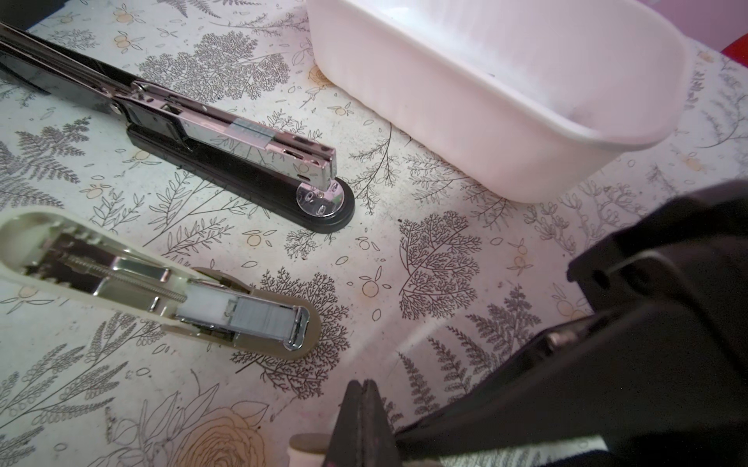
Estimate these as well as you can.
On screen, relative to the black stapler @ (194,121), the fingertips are lower.
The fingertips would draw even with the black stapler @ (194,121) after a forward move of 100mm.
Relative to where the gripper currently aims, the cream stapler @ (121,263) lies 89mm left and 38mm up.
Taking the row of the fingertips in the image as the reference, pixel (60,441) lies below it.
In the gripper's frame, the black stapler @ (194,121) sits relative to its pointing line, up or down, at 80mm up.
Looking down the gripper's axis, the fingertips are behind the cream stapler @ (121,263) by 24mm.
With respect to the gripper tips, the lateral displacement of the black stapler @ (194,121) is 93mm left.
